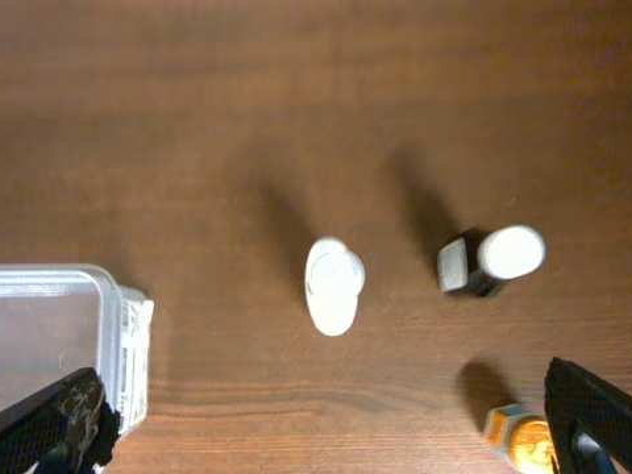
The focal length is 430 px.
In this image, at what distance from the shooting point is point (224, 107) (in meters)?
0.39

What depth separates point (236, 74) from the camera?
0.40 m

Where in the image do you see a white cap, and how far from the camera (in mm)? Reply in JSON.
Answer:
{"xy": [489, 258], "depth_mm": 266}

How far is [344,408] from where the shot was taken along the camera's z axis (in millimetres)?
345

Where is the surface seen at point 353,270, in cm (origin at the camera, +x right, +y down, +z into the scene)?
(2.1, 1.9, 23.9)

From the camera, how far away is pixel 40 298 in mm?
356

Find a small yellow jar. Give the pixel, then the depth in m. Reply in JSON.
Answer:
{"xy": [515, 435], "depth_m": 0.298}

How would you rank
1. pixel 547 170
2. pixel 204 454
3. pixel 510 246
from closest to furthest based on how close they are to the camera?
pixel 510 246 < pixel 204 454 < pixel 547 170

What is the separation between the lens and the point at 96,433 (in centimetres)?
8.5

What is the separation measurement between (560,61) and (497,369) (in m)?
0.29

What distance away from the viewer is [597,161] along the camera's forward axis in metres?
0.39

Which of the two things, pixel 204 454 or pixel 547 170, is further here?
pixel 547 170

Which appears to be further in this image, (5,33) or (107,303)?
(5,33)

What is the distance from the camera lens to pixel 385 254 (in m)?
0.37

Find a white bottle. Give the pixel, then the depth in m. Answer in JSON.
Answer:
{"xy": [333, 286], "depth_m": 0.235}

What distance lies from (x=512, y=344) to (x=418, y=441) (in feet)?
0.36

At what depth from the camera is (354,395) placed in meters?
0.35

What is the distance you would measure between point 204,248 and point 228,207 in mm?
41

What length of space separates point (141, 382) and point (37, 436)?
288mm

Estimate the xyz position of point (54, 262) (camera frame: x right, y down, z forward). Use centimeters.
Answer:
(-22.6, 2.2, 36.2)
